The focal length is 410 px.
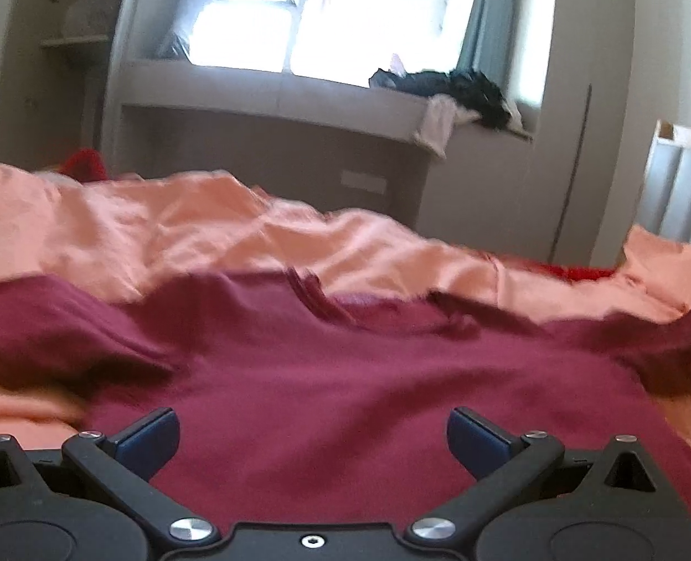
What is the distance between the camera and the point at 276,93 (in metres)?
1.545

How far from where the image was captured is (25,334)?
0.193m

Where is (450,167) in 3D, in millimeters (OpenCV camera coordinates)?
(459, -489, 1708)

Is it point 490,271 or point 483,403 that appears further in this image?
point 490,271

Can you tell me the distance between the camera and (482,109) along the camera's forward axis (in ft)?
5.239

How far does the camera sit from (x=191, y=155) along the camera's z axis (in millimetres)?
2045

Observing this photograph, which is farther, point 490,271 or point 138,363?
point 490,271

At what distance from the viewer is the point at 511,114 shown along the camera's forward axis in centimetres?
170.9

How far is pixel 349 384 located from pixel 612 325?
32.8 centimetres

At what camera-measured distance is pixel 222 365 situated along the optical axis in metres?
0.284

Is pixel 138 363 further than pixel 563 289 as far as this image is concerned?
No

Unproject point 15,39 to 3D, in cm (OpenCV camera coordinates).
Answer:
(-135.9, -107.5, 109.4)

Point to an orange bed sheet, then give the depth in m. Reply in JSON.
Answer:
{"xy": [31, 222], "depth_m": 0.448}

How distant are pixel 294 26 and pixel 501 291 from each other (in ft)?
6.839

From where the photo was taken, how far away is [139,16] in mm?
1329

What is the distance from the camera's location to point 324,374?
0.284m

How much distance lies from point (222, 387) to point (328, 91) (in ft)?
5.103

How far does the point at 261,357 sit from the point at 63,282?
174 millimetres
